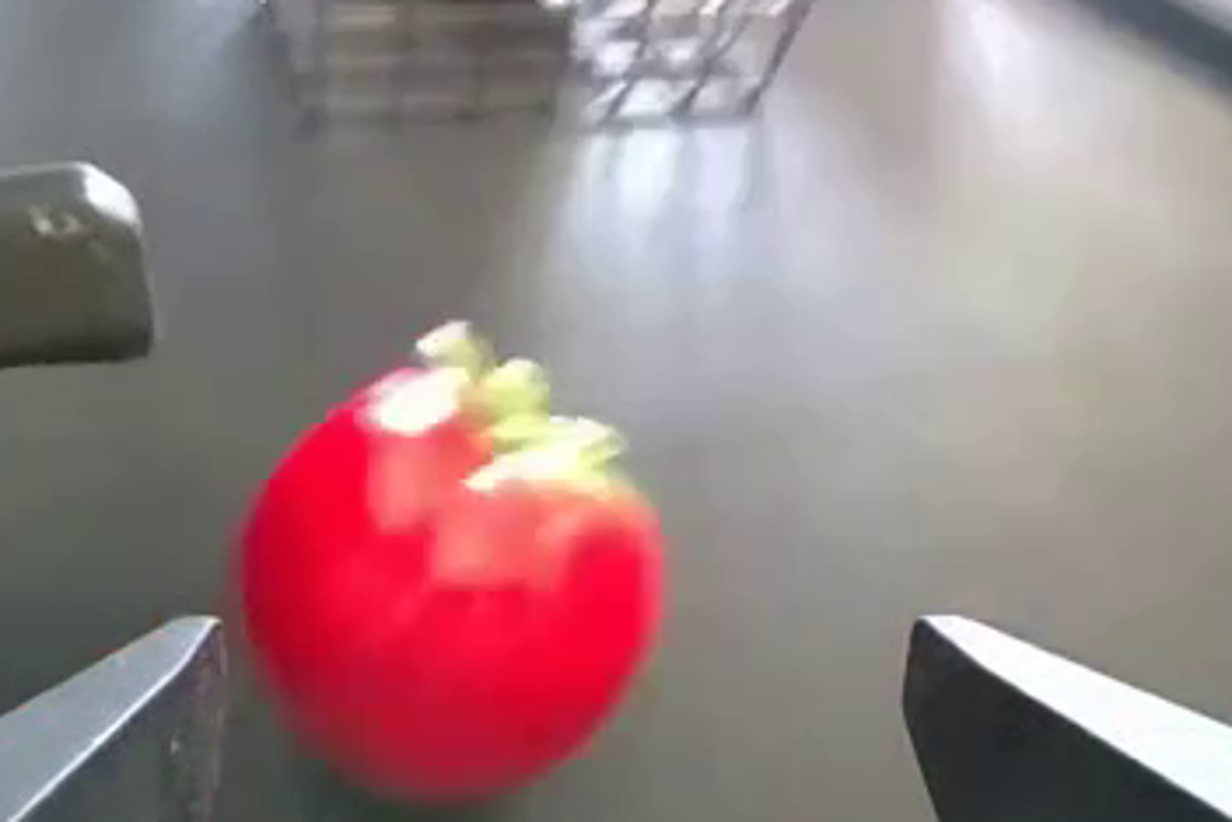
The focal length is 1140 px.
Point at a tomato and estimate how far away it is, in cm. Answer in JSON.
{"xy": [449, 561], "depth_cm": 15.1}
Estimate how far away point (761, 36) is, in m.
0.43
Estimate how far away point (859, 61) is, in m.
0.43
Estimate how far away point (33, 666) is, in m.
0.21
